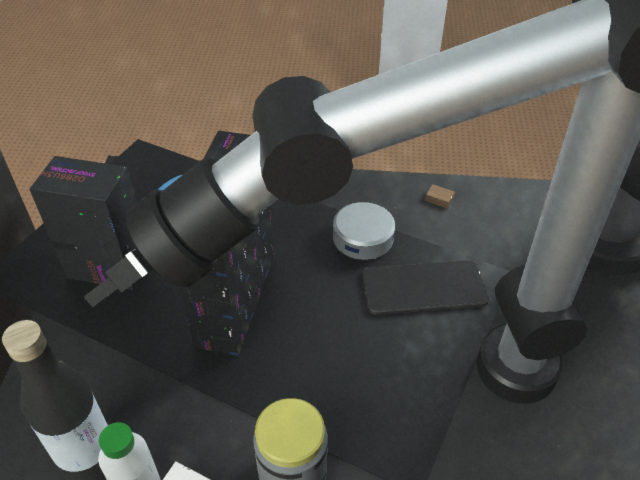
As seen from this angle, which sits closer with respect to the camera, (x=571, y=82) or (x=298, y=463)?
(x=571, y=82)

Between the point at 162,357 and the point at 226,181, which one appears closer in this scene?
the point at 226,181

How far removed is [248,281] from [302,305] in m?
0.095

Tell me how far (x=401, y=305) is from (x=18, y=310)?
0.721 meters

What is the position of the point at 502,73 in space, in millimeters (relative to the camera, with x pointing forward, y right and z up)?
(467, 128, 116)

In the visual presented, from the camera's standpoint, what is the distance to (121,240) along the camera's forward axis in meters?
0.815

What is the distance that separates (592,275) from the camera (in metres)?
0.896

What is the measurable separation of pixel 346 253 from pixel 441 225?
0.153 meters

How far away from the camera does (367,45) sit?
9.218 ft

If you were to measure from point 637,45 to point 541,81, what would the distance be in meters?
0.063

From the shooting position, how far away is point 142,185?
3.329 feet

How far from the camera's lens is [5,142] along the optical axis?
2.357 m

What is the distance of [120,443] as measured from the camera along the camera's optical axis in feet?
2.003

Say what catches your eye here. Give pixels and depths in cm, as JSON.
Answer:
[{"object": "bottle", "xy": [57, 403], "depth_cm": 58.9}, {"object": "box", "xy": [85, 215], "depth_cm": 78.4}]

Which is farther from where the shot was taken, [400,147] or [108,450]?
[400,147]

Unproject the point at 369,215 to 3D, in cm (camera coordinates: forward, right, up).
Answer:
(92.2, 6.8, 3.4)

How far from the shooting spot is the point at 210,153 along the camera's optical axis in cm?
74.3

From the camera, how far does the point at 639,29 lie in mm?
424
